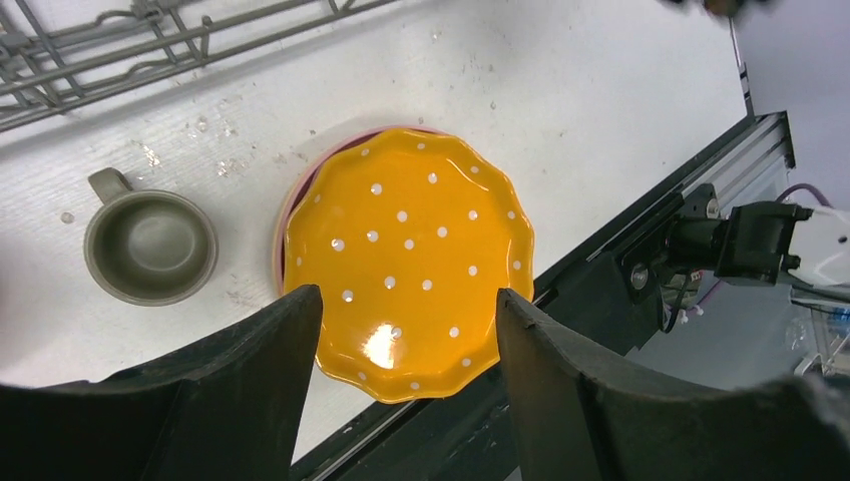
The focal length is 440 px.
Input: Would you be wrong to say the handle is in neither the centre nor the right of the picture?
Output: No
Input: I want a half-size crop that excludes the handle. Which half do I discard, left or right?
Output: Left
